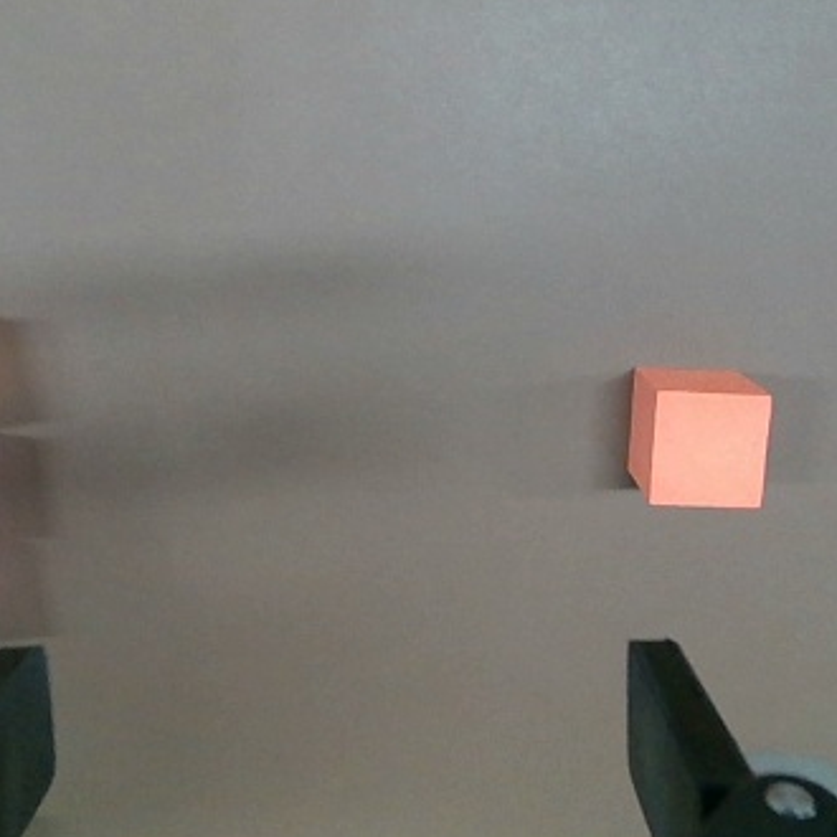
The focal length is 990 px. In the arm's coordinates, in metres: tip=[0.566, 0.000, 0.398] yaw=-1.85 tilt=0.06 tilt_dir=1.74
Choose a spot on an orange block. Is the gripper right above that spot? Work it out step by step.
Orange block: at (696, 455)
Going straight down, the gripper lands at: (416, 305)
Offset right in the image ≈ 0.146 m
Offset up in the image ≈ -0.071 m
Image right, in the arm's axes = (cos(yaw), sin(yaw)) = (cos(-1.85), sin(-1.85)) = (-0.276, -0.961)
Image up, in the arm's axes = (-sin(yaw), cos(yaw)) = (0.961, -0.276)
Move = offset right * image right + offset up * image up = 0.146 * (-0.276, -0.961) + (-0.071) * (0.961, -0.276) = (-0.109, -0.121) m
Goal = tip + move = (0.566, 0.000) + (-0.109, -0.121) = (0.457, -0.121) m
Length of the move = sqrt((-0.109)^2 + (-0.121)^2) = 0.163 m
Lined up (within 0.02 m)? 0.163 >= 0.02, so no
